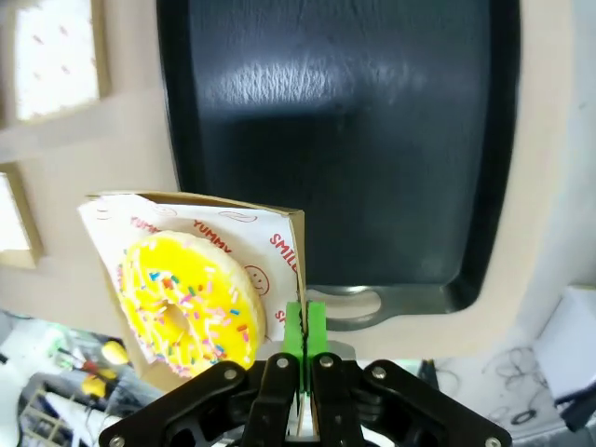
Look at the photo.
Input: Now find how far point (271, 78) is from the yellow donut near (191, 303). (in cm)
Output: approximately 18.9 cm
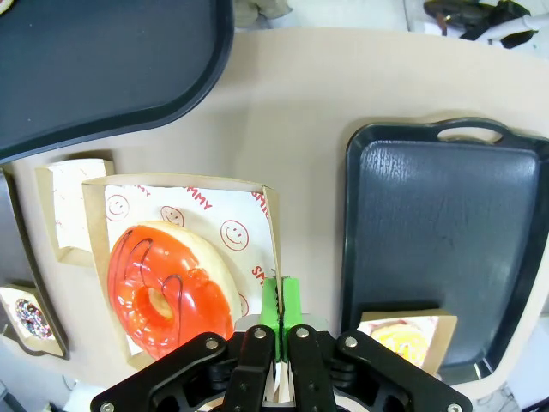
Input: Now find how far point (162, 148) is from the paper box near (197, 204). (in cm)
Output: approximately 20.7 cm
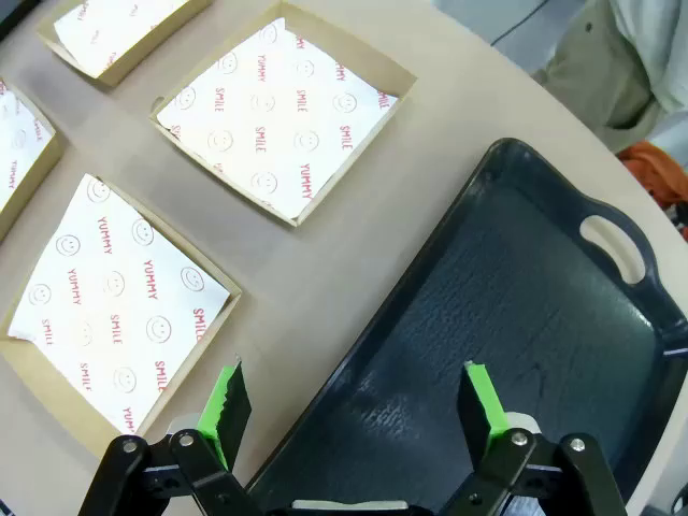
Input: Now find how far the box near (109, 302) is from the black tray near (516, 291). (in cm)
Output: approximately 28.5 cm
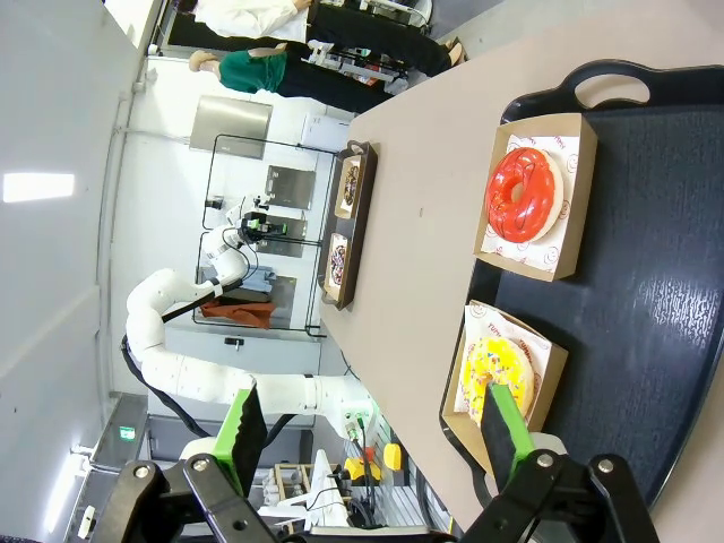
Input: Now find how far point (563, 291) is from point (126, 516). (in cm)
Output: approximately 35.3 cm
